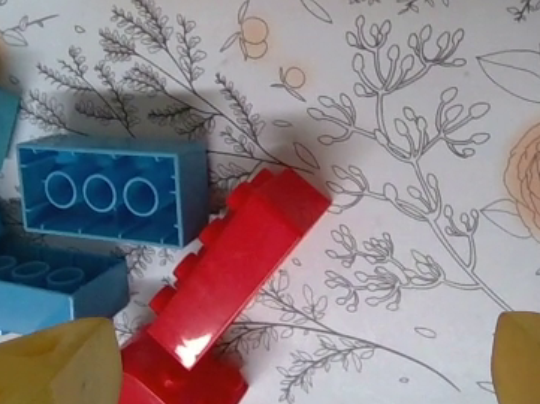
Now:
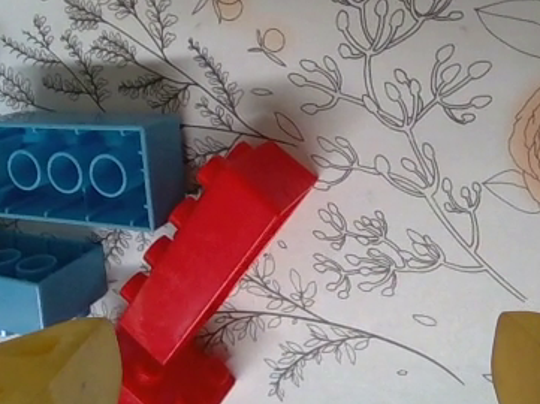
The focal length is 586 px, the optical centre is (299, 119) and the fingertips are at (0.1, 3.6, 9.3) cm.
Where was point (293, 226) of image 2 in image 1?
[307, 245]
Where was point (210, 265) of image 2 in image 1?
[236, 280]
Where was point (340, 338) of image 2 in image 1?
[347, 348]
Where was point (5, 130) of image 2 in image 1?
[43, 153]
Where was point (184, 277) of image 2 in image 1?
[212, 290]
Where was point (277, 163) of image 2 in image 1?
[298, 189]
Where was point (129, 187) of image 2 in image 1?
[160, 208]
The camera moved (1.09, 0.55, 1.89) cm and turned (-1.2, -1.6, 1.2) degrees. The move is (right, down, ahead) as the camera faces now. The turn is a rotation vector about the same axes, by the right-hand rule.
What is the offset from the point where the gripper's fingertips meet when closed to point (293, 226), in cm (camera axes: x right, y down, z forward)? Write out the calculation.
Same point in image 1: (307, 245)
Lens distortion: small
With the camera's turn undone = (307, 245) rotated by (1.2, 1.6, -1.2) degrees = (326, 232)
Parallax in x = 326 − 293 = 33 px
Pixels from centre = 326 − 299 = 27 px
Depth = (focal length × move right − pixels from centre × move ahead) / parallax = (586 × 1.09 − 27 × 1.89) / 33 = (638.74 − 51.03) / 33 = 587.71 / 33 = 17.8 cm
Right of the camera = (x − centre x) × depth / focal length = (293 − 299) × 17.8 / 586 = -0.2 cm
Down from the camera = (y − centre y) × depth / focal length = (226 − 119) × 17.8 / 586 = 3.3 cm
Offset = (right, down, depth) − fingertips = (-0.2, 3.3, 17.8) − (0.1, 3.6, 9.3) = (-0.3, -0.3, 8.5) cm
Would closing now pinch that exact spot? no
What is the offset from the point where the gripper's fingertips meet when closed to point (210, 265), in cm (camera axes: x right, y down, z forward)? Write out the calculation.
Same point in image 1: (236, 280)
Lens distortion: small
With the camera's turn undone = (236, 280) rotated by (1.2, 1.6, -1.2) degrees = (256, 268)
Parallax in x = 256 − 210 = 46 px
Pixels from centre = 256 − 299 = -43 px
Depth = (focal length × move right − pixels from centre × move ahead) / parallax = (586 × 1.09 − (-43) × 1.89) / 46 = (638.74 − (-81.27)) / 46 = 720.01 / 46 = 15.7 cm
Right of the camera = (x − centre x) × depth / focal length = (210 − 299) × 15.7 / 586 = -2.4 cm
Down from the camera = (y − centre y) × depth / focal length = (265 − 119) × 15.7 / 586 = 3.9 cm
Offset = (right, down, depth) − fingertips = (-2.4, 3.9, 15.7) − (0.1, 3.6, 9.3) = (-2.5, 0.3, 6.4) cm
Would closing now pinch that exact spot? no
